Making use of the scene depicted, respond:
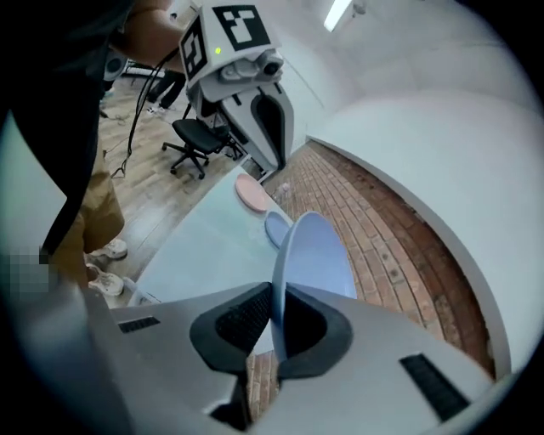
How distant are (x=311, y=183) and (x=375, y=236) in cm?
90.1

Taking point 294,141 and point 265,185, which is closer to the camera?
point 265,185

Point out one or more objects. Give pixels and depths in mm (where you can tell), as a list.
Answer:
- small blue plate (276,228): 763 mm
- pink plate (248,194): 677 mm
- large blue plate (316,256)
- wooden floor (162,183): 1010 mm
- table (205,247): 361 mm
- office chair (200,140): 1053 mm

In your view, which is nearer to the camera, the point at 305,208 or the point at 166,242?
the point at 166,242

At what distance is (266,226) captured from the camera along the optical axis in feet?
2.221

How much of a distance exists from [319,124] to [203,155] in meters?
2.488

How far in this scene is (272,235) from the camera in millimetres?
664

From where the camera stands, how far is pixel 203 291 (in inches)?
11.52

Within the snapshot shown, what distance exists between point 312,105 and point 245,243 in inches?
130.60

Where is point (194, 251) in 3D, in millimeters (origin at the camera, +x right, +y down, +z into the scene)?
(-231, 86, 327)

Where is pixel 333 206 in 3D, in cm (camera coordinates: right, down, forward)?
(41.4, -10.5, 86.6)

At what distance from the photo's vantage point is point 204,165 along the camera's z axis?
1.626 metres

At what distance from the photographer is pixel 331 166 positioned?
1.231 metres

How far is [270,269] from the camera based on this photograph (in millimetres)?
555

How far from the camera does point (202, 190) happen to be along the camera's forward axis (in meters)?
1.412

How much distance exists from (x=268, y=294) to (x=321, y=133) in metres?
2.356

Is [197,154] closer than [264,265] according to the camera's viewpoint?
No

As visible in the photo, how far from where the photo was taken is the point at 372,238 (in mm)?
537
